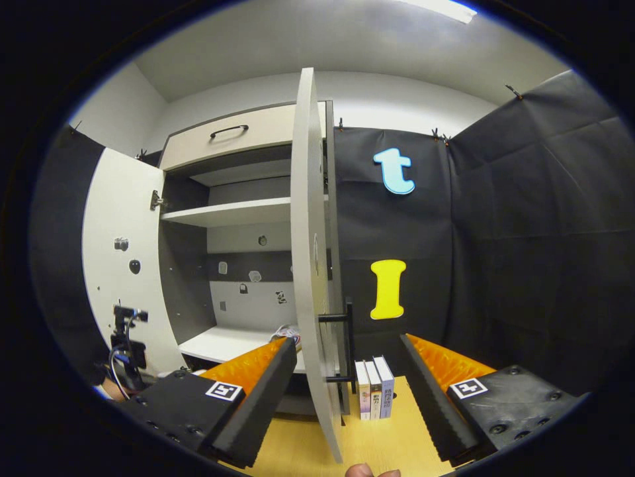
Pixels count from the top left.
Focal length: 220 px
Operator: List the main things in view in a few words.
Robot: Cabinet, open doors, shelves, books, letter cutouts, black cloth, gripper jaws
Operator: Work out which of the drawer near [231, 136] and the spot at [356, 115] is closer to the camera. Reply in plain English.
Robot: Of the drawer near [231, 136] and the spot at [356, 115], the lower depth value goes to the drawer near [231, 136].
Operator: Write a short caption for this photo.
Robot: Gripper facing an open cabinet
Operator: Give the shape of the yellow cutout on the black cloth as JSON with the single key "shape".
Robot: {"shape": "letter I"}
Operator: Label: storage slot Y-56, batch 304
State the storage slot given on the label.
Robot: Y-56
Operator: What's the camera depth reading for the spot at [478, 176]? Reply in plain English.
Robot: The depth of the spot at [478, 176] is 71.7 centimetres.
